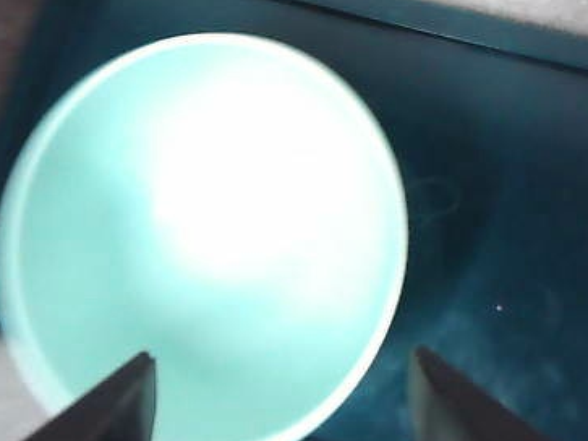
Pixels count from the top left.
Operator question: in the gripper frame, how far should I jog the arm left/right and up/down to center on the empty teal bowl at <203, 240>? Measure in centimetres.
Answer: left: 2.7 and down: 3.5
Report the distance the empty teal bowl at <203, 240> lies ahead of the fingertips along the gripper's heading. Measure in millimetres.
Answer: 130
